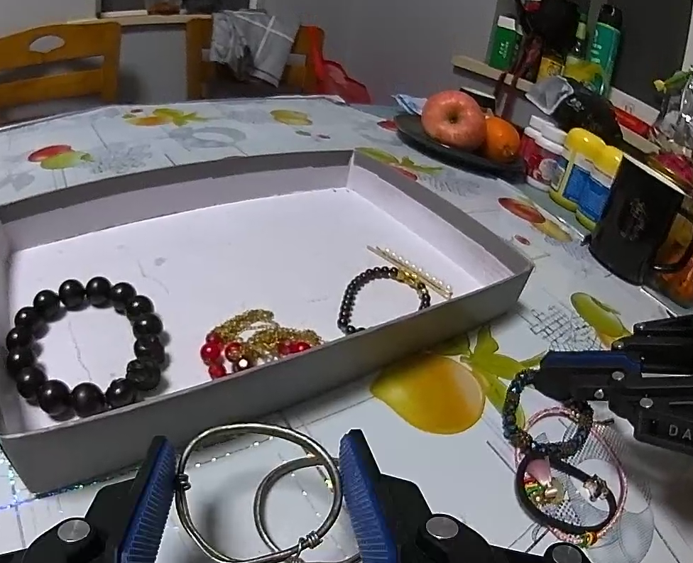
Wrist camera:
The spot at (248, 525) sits 0.131 m from the camera.
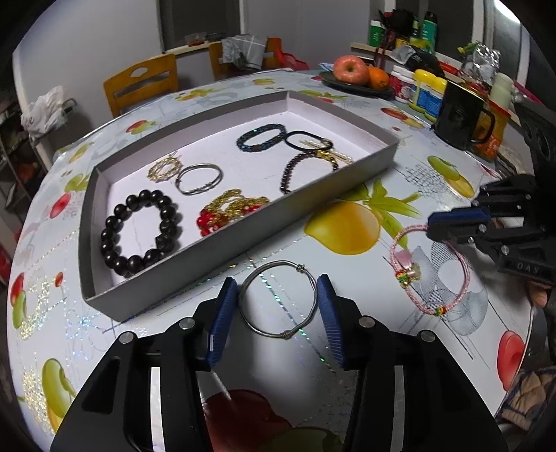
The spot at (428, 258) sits 0.137 m from the camera.
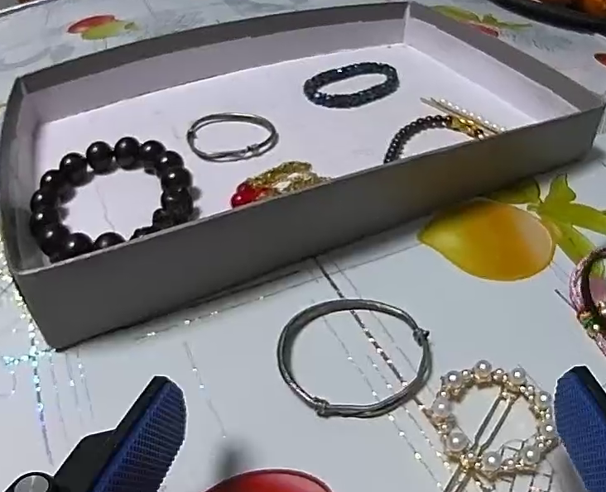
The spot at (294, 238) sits 0.185 m from the camera.
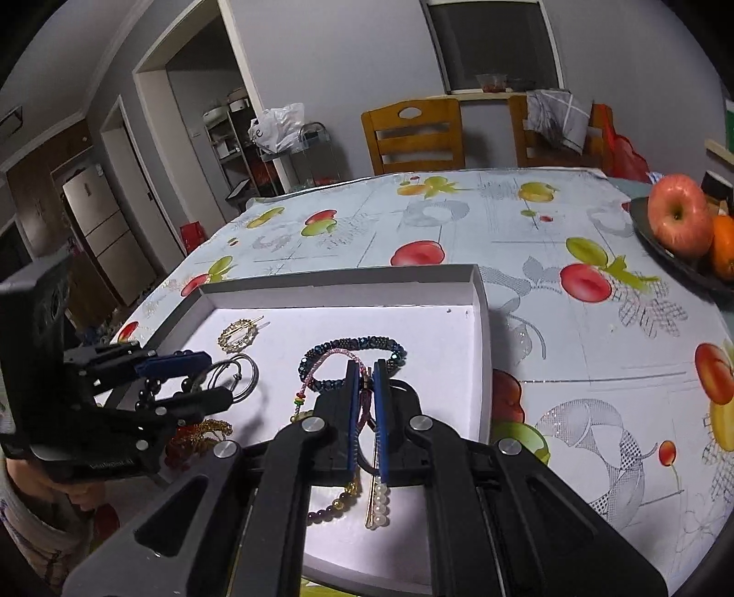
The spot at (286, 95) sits 1.092 m from the camera.
